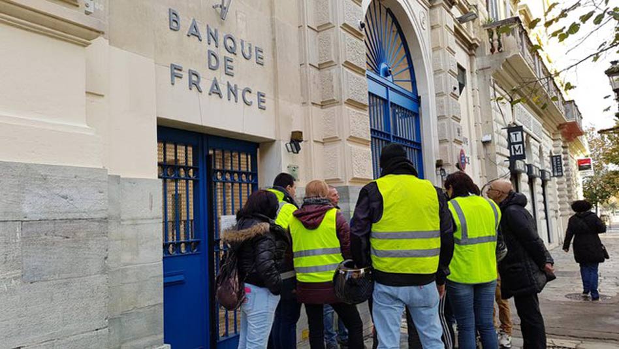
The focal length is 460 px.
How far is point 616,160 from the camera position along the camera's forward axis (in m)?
14.4

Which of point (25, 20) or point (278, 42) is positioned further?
point (278, 42)

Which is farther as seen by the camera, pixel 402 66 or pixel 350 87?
pixel 402 66

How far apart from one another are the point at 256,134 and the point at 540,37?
2423 centimetres

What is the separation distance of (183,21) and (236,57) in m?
0.79

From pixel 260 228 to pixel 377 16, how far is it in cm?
623

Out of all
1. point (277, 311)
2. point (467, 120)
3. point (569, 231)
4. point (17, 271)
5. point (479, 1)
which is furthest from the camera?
point (479, 1)

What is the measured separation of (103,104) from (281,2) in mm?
3209

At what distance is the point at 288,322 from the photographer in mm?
4273

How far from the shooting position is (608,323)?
6.52 m

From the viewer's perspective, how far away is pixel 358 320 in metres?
4.13

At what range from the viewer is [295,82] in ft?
20.2

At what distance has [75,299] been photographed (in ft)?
9.91

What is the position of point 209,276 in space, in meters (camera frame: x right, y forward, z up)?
(-1.06, 4.91, -1.08)

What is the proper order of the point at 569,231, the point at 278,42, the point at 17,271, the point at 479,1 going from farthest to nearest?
the point at 479,1 → the point at 569,231 → the point at 278,42 → the point at 17,271

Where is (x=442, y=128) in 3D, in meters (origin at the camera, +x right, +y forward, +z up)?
(2.86, 9.95, 0.99)

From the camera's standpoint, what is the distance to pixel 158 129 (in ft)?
15.1

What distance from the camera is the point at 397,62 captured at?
956 centimetres

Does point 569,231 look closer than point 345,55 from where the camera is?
No

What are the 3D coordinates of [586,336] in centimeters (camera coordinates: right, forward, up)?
(354, 593, -208)

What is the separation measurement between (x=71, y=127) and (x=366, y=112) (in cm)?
443

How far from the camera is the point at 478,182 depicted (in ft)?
39.6

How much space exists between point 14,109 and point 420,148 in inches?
313
